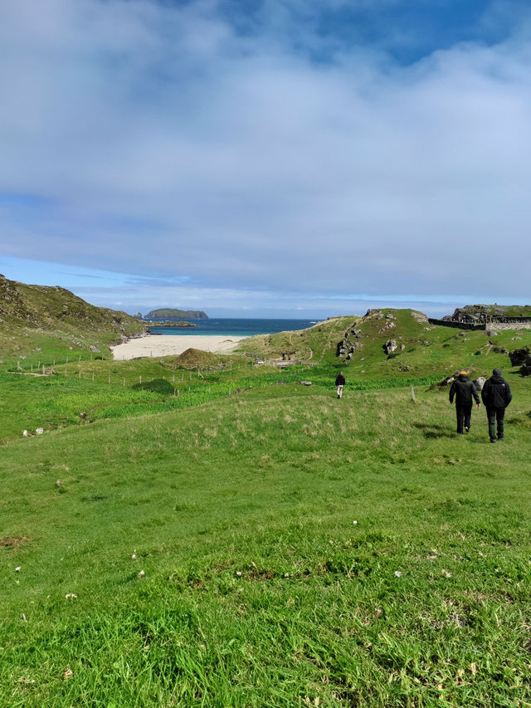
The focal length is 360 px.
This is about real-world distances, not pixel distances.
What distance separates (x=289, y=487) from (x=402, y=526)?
7943 millimetres

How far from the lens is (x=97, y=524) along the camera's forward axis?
15508 mm

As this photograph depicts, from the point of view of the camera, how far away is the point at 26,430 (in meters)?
37.6

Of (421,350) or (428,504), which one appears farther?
(421,350)

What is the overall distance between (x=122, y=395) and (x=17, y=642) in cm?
5394

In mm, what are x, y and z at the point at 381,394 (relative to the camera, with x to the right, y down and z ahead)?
(11962, 4202, 36812)

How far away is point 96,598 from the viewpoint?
8.31 metres

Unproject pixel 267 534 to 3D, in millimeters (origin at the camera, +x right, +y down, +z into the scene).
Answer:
(65, 5608, 11094)

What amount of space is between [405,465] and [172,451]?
49.5ft

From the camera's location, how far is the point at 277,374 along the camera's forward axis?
73.7m

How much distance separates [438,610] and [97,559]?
1054 cm

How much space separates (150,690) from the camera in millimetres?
4812

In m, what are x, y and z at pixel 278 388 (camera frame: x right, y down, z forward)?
(1.79, 4.73, 49.53)

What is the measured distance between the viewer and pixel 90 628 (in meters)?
6.58

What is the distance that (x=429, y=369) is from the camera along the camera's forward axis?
195 ft

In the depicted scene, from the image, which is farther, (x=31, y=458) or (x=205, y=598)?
(x=31, y=458)

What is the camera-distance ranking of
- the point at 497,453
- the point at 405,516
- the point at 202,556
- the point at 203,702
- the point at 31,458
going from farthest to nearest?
the point at 31,458
the point at 497,453
the point at 405,516
the point at 202,556
the point at 203,702

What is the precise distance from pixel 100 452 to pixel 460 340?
7217cm

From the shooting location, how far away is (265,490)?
17.7 m

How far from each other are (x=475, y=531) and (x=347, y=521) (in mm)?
3668

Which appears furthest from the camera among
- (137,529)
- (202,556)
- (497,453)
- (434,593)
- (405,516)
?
(497,453)

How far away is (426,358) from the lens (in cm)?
6700

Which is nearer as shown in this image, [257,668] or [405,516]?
[257,668]
